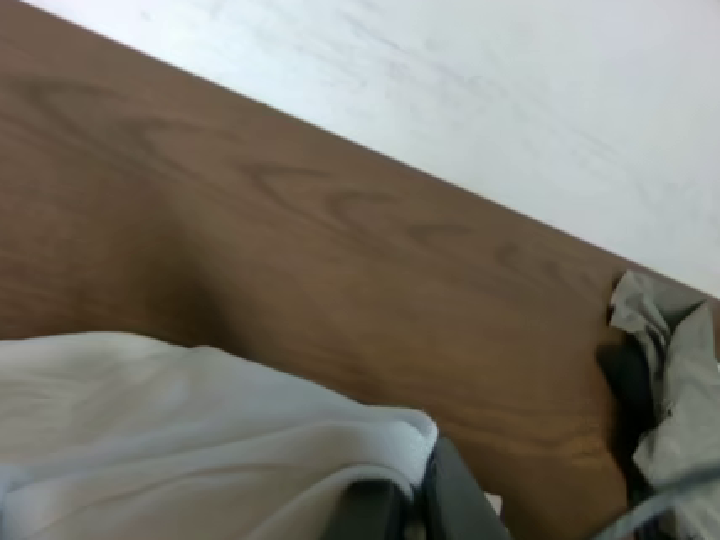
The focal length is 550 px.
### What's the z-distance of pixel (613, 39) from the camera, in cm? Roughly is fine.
Approx. 54 centimetres.

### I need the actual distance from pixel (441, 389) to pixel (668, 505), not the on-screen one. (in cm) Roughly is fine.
Approx. 27 centimetres.

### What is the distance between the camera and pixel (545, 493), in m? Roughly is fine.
Approx. 0.55 metres.

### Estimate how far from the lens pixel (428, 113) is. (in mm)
Approx. 627 millimetres.

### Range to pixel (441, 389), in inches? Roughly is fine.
Approx. 22 inches.

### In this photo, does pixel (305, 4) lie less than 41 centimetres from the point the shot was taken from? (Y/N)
N.

